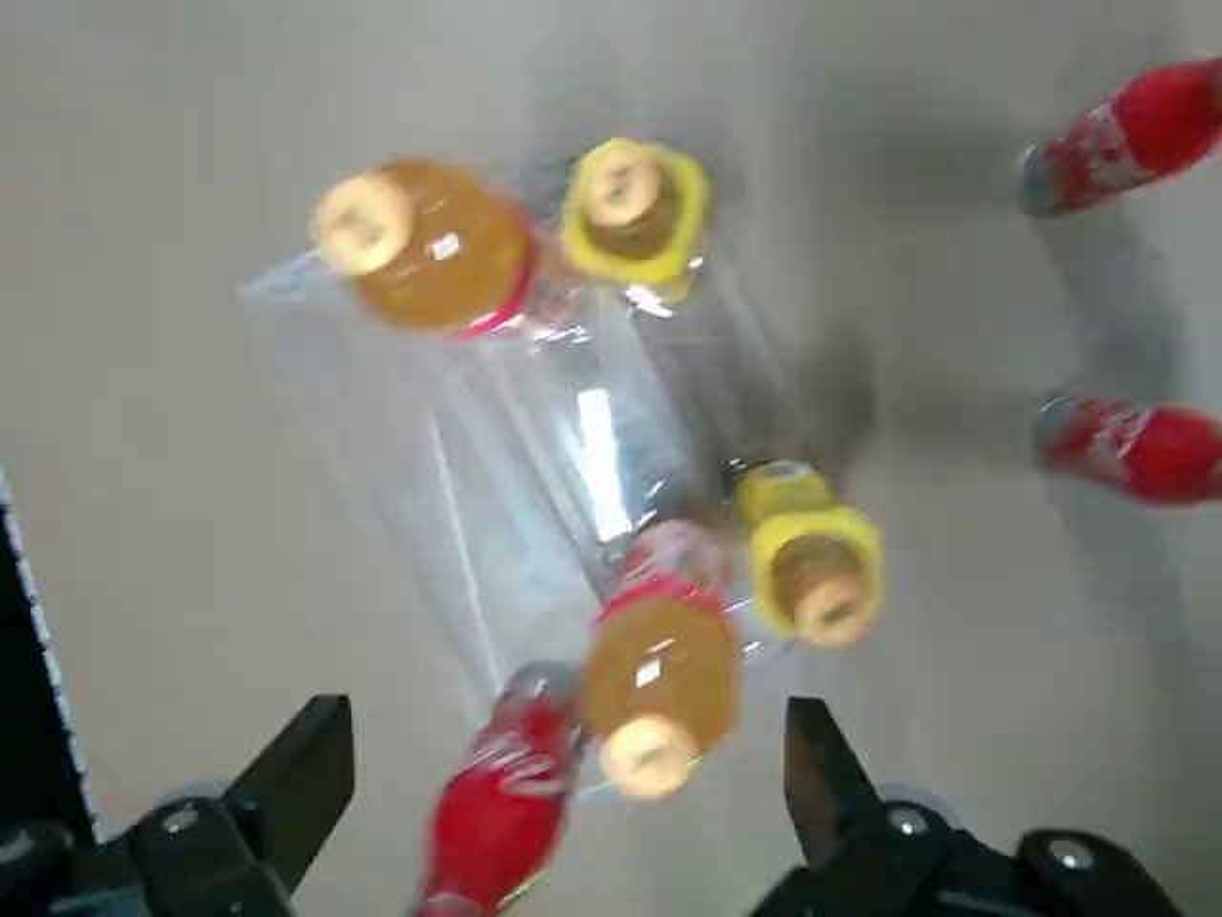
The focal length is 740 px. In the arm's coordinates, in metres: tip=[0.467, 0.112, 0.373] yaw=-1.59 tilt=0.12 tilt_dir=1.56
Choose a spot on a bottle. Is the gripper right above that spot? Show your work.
Bottle: pixel (1156, 128)
Where the gripper would land: (675, 473)
Gap right in the picture ≈ 0.234 m
Gap up in the picture ≈ 0.187 m
Picture right, in the arm's axes = (cos(yaw), sin(yaw)) = (cos(-1.59), sin(-1.59)) = (-0.019, -1.000)
Picture up, in the arm's axes = (-sin(yaw), cos(yaw)) = (1.000, -0.019)
Move = gap right × picture right + gap up × picture up = 0.234 × (-0.019, -1.000) + 0.187 × (1.000, -0.019) = (0.183, -0.238) m
Goal = tip + move = (0.467, 0.112) + (0.183, -0.238) = (0.650, -0.126) m
Length of the move = √(0.183² + (-0.238)²) = 0.300 m
Lined up (within 0.02 m)? 0.300 ≥ 0.02, so no
